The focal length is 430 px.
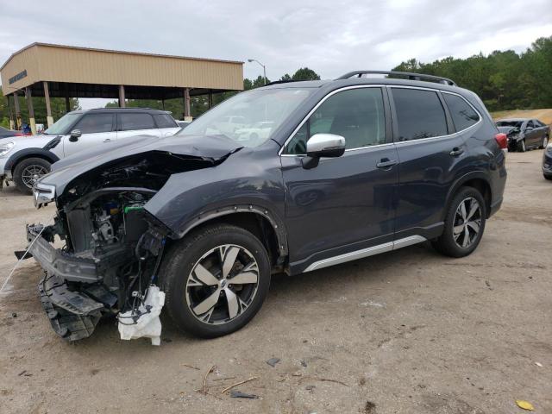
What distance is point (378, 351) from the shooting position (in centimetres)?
297

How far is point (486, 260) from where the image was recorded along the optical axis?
4.80m

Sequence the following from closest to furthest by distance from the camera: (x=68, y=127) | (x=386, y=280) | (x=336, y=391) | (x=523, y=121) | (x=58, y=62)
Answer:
(x=336, y=391) < (x=386, y=280) < (x=68, y=127) < (x=523, y=121) < (x=58, y=62)

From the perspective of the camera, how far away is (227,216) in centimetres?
317

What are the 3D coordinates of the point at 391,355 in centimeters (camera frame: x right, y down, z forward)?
(78, 101, 292)

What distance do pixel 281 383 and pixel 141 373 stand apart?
0.91 m

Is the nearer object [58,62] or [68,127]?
[68,127]

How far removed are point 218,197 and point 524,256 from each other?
12.6ft

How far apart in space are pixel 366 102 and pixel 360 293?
1732 mm

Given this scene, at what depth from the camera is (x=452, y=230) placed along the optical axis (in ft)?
15.1

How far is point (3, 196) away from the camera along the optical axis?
30.9 feet

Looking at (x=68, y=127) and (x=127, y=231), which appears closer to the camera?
(x=127, y=231)

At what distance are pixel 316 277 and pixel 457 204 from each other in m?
1.68

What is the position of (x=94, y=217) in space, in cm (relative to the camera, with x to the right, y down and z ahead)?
(-135, 8, 320)

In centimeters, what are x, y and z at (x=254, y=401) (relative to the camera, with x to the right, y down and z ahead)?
(-13, 112, 248)

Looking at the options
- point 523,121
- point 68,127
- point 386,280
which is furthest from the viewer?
point 523,121

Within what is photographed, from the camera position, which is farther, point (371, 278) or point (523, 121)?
point (523, 121)

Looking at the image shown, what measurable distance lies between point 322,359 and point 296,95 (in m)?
2.14

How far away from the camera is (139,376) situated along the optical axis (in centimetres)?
275

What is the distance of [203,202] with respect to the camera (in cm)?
285

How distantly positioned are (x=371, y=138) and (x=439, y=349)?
182cm

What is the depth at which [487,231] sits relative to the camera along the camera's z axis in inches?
237

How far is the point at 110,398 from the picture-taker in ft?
8.34
